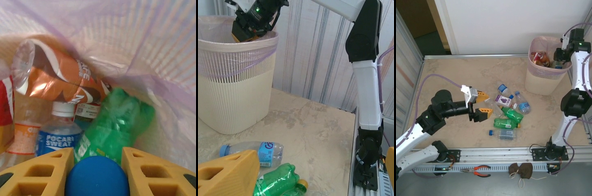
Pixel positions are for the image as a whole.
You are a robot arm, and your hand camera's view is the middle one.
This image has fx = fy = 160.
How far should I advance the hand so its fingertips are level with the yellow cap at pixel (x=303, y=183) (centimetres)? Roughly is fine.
Projected onto the approach axis, the distance from the fingertips to the yellow cap at pixel (x=303, y=183) comes to 19 centimetres.
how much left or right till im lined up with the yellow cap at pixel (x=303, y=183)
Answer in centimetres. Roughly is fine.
To line the gripper up with the yellow cap at pixel (x=303, y=183), it needs to move 4 centimetres to the left.
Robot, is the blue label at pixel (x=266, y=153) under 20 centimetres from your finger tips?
nope
